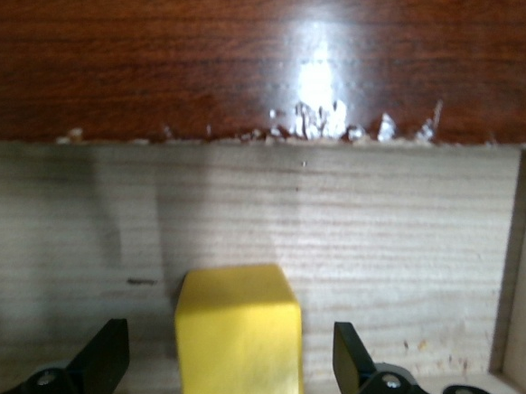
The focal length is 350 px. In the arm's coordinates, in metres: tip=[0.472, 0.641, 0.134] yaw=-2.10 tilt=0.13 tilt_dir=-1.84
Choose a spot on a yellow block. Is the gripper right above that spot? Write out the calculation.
Yellow block: pixel (238, 318)
Going straight down, the gripper lands at: (234, 330)
Error right in the picture ~ 0.000 m
Error up in the picture ~ 0.016 m
Picture right, in the arm's axes = (cos(yaw), sin(yaw)) = (cos(-2.10), sin(-2.10)) = (-0.505, -0.863)
Picture up, in the arm's axes = (-sin(yaw), cos(yaw)) = (0.863, -0.505)
Move = error right * picture right + error up * picture up = 0.000 * (-0.505, -0.863) + 0.016 * (0.863, -0.505) = (0.014, -0.008) m
Goal = tip + move = (0.472, 0.641) + (0.014, -0.008) = (0.486, 0.633) m
Distance to move = sqrt(0.014**2 + (-0.008)**2) = 0.016 m
Lined up (within 0.02 m)? 0.016 < 0.02, so yes
